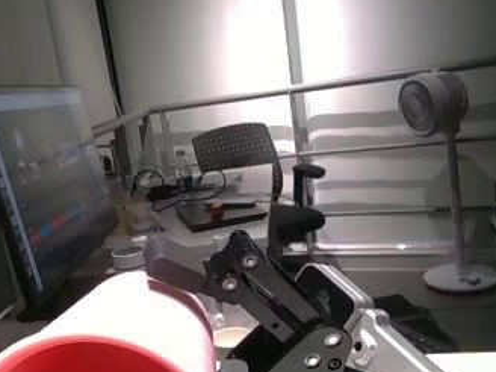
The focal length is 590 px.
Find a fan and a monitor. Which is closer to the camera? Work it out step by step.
Fan: at (433, 99), depth ≈ 233.6 cm
Monitor: at (32, 132), depth ≈ 108.9 cm
Comparison: 108.9 < 233.6
Closer: monitor
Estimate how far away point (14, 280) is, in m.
1.31
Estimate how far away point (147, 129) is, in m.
3.06
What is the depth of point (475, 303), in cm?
252.2
